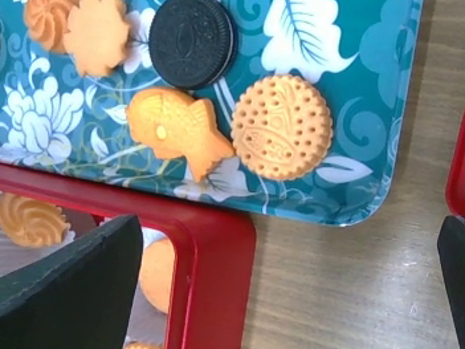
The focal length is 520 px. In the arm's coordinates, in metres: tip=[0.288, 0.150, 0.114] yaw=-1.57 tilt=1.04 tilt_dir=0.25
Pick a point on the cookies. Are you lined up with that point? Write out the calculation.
Cookies: pixel (281, 126)
Where the gripper would land, going straight down: (370, 280)
Gap right in the picture: about -0.033 m
Gap up in the picture: about 0.069 m
Picture right, in the arm's axes = (cos(yaw), sin(yaw)) = (cos(-1.57), sin(-1.57)) = (0.001, -1.000)
Picture up, in the arm's axes = (-sin(yaw), cos(yaw)) = (1.000, 0.001)
Move = gap right * picture right + gap up * picture up = -0.033 * (0.001, -1.000) + 0.069 * (1.000, 0.001) = (0.069, 0.033) m
New position = tip + move = (0.288, 0.150) + (0.069, 0.033) = (0.357, 0.183) m
Length of the move = sqrt(0.069^2 + 0.033^2) = 0.076 m
Lined up (within 0.02 m)? 0.076 >= 0.02, so no
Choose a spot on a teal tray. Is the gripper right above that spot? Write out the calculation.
Teal tray: pixel (367, 49)
Where the gripper would land, going straight down: (370, 280)
Gap right in the picture: about 0.006 m
Gap up in the picture: about 0.101 m
Picture right, in the arm's axes = (cos(yaw), sin(yaw)) = (cos(-1.57), sin(-1.57)) = (0.001, -1.000)
Picture up, in the arm's axes = (-sin(yaw), cos(yaw)) = (1.000, 0.001)
Move = gap right * picture right + gap up * picture up = 0.006 * (0.001, -1.000) + 0.101 * (1.000, 0.001) = (0.101, -0.006) m
New position = tip + move = (0.288, 0.150) + (0.101, -0.006) = (0.389, 0.144) m
Length of the move = sqrt(0.101^2 + (-0.006)^2) = 0.101 m
Lined up (within 0.02 m)? 0.101 >= 0.02, so no
